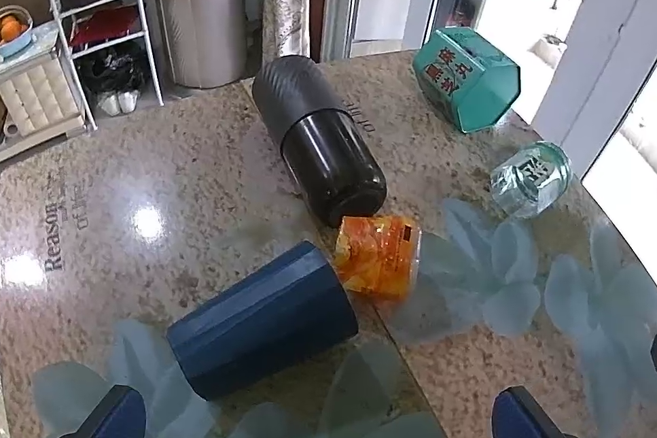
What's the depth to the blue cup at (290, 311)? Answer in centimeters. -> About 25.8 cm from the camera.
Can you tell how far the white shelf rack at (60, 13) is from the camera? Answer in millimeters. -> Somewhere near 1023 mm.
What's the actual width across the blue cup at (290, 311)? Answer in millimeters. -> About 65 mm.
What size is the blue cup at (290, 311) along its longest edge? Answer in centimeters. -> Looks like 11.5 cm.
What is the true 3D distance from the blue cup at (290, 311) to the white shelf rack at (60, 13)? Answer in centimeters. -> Best guess: 149.4 cm.
